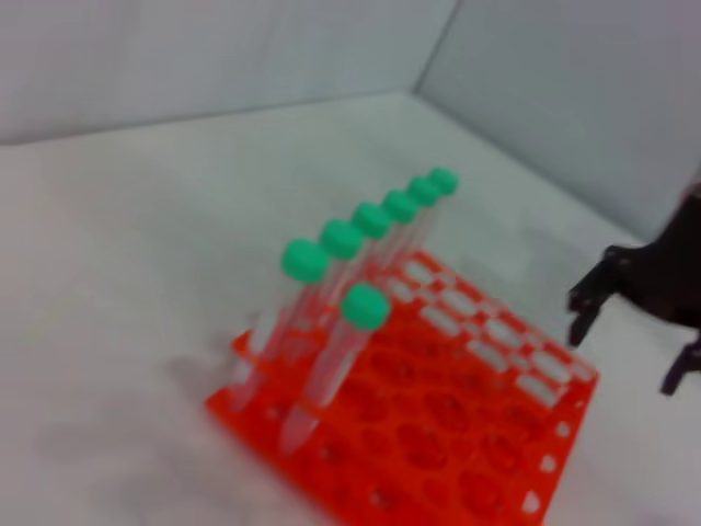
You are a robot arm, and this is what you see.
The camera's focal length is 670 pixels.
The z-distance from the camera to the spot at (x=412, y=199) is 39.1 centimetres.
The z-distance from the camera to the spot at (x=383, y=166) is 71.2 centimetres.
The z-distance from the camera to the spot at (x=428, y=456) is 33.6 centimetres.
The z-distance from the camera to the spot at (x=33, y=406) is 32.5 centimetres.
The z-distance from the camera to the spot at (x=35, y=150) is 48.0 centimetres.
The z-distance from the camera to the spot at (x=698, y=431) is 56.6 centimetres.
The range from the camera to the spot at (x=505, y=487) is 34.2 centimetres.
